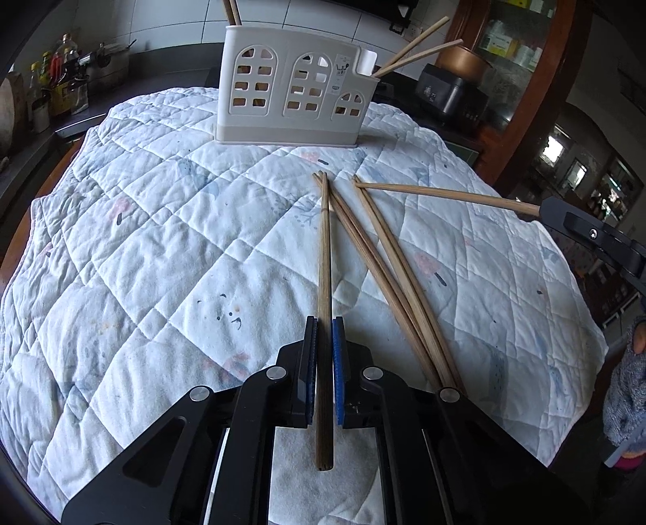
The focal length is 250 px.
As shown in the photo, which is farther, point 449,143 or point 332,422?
point 449,143

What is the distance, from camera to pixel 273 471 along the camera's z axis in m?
0.084

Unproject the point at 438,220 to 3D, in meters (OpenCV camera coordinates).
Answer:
(0.124, -0.045, 0.254)

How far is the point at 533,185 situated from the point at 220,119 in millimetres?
5366

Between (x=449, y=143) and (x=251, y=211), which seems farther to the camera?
(x=449, y=143)

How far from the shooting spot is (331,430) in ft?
0.306

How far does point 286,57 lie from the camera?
0.189m

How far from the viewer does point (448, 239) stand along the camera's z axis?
236mm

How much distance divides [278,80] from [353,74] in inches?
3.44

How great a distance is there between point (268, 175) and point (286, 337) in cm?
15.8

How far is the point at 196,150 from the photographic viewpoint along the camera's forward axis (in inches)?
9.10

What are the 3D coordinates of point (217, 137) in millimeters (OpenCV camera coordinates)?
(-128, -146, 248)

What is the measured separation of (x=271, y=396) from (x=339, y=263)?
11.7cm

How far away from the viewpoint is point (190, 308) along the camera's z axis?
4.99 inches

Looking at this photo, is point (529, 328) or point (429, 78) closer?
point (529, 328)

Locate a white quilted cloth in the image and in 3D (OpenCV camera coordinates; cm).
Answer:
(162, 242), at (-11.6, -1.3, 14.8)

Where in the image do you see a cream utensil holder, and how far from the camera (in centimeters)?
(295, 88), 22.3 centimeters

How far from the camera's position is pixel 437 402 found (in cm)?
6.2

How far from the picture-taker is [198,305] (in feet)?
0.425
